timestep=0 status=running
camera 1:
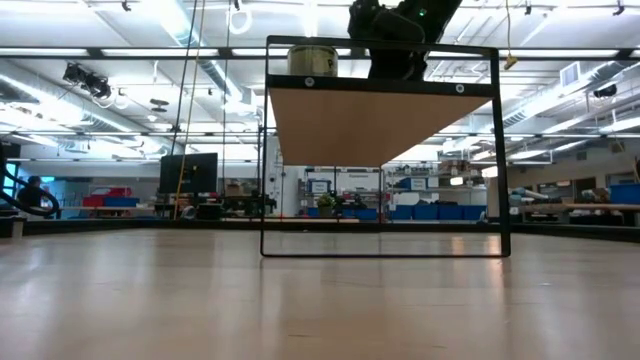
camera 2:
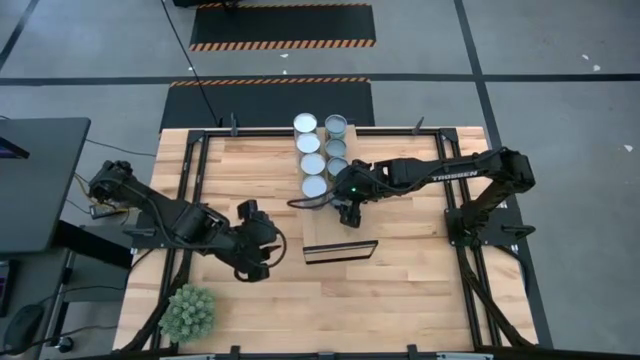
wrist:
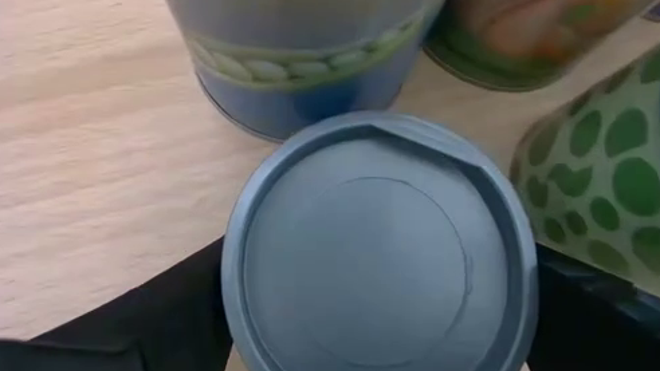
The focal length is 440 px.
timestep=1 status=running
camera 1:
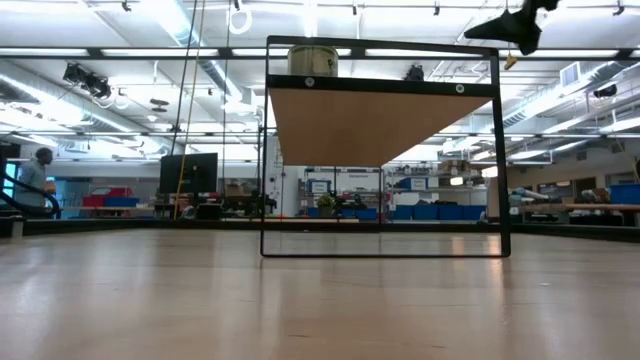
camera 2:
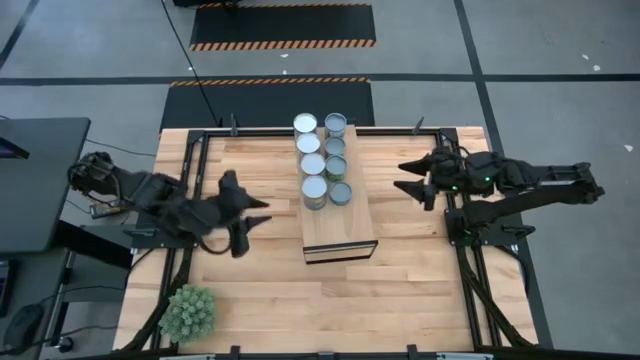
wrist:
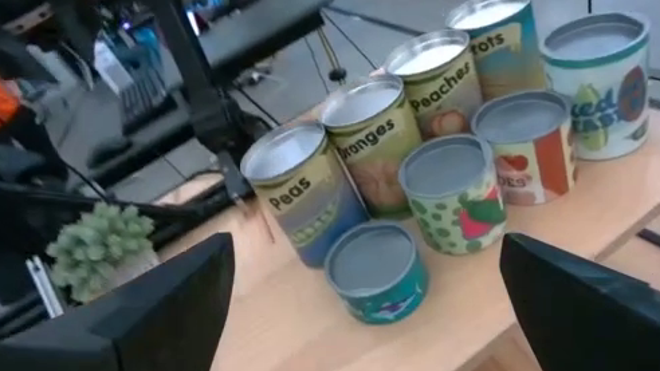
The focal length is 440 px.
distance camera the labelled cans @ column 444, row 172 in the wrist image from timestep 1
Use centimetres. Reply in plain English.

Looks like 29.0 cm.

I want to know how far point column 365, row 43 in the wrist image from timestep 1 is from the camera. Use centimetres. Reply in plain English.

Maybe 351.3 cm.

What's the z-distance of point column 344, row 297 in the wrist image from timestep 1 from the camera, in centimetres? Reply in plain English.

Maybe 28.0 cm.

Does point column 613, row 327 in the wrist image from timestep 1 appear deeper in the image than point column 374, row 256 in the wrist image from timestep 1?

No

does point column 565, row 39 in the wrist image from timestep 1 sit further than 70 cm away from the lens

No

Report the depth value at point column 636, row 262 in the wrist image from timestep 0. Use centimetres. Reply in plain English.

About 9.3 cm from the camera.

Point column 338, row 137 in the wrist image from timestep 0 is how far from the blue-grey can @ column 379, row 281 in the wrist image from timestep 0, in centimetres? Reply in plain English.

About 3.2 cm apart.

